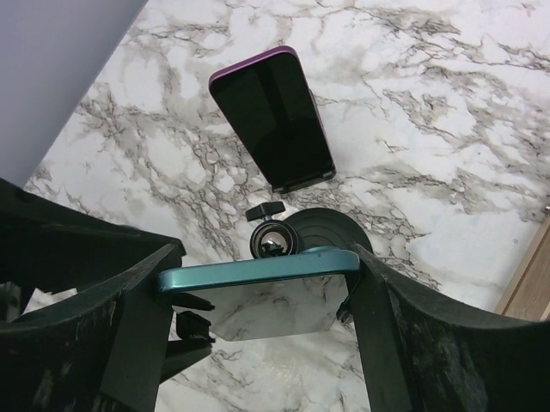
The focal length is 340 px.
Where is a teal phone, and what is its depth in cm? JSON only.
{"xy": [285, 295], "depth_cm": 12.6}
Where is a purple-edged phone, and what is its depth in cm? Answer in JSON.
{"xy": [264, 98], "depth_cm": 26.5}
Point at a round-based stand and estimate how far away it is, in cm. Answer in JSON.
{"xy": [320, 227], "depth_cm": 34.2}
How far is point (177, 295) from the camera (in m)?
0.11
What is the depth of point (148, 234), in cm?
17.8
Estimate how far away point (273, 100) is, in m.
0.27
